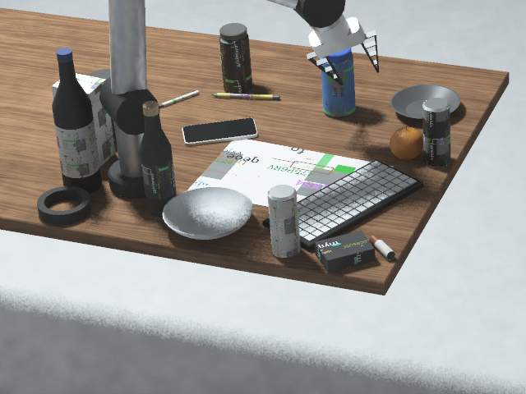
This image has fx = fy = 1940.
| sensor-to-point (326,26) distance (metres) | 3.68 |
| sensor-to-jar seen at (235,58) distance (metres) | 4.06 |
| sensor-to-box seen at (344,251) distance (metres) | 3.53 |
